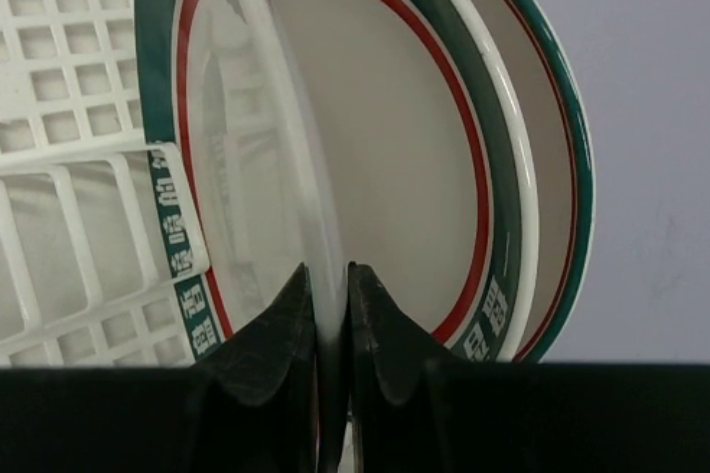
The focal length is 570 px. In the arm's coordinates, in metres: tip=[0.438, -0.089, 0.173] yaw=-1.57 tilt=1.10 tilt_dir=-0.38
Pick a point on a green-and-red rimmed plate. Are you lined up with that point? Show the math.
Green-and-red rimmed plate: at (240, 127)
Going straight down, the gripper lands at: (168, 270)
Offset right in the image: about -0.002 m
Offset up in the image: about 0.050 m
Image right, in the arm's axes = (cos(yaw), sin(yaw)) = (cos(-1.57), sin(-1.57)) = (0.001, -1.000)
Image up, in the arm's axes = (-sin(yaw), cos(yaw)) = (1.000, 0.001)
Move = offset right * image right + offset up * image up = -0.002 * (0.001, -1.000) + 0.050 * (1.000, 0.001) = (0.050, 0.002) m
Goal = tip + move = (0.438, -0.089) + (0.050, 0.002) = (0.488, -0.087) m
Distance to move = sqrt(0.050^2 + 0.002^2) = 0.050 m
Lined up (within 0.02 m)? 0.050 >= 0.02, so no
